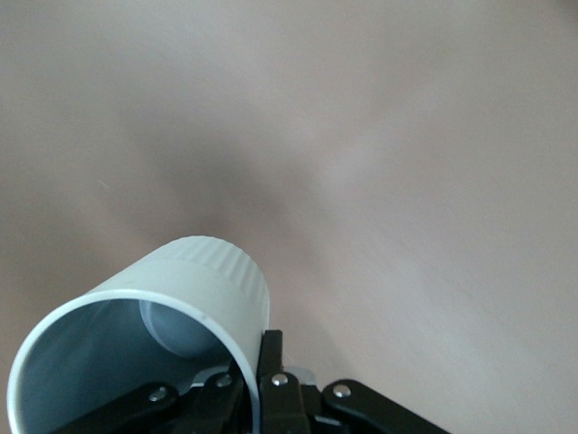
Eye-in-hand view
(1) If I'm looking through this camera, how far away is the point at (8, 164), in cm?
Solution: Looks like 34.9 centimeters.
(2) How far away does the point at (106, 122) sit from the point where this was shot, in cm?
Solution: Close to 33.9 centimeters.
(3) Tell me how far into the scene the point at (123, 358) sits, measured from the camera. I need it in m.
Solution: That's 0.176 meters.
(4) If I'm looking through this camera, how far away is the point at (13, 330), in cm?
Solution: 34.8 centimeters or so.
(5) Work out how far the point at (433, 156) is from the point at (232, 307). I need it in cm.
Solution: My estimate is 23.9 centimeters.
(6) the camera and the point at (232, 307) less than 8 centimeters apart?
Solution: Nope
